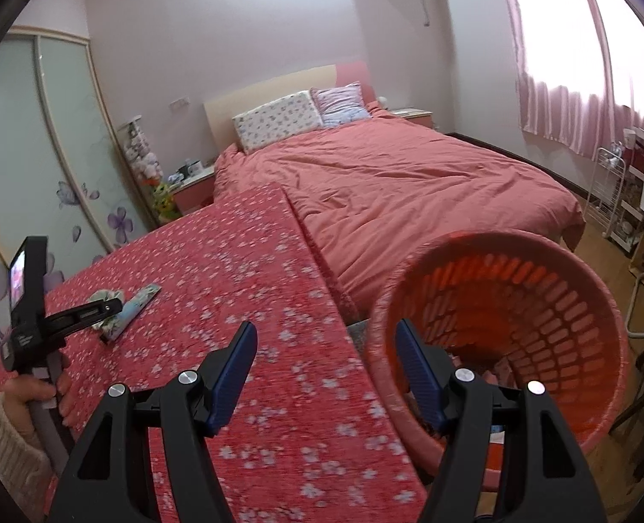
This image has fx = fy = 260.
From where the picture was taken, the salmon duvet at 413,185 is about 907 mm away.
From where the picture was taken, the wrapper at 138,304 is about 281 mm away.
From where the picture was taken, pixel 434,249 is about 268 mm away.
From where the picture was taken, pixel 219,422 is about 62 mm away.
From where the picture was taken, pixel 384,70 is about 1998 mm away.
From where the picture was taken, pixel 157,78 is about 1468 mm away.
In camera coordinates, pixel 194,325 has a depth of 247 mm.
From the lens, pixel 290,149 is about 1670 mm away.
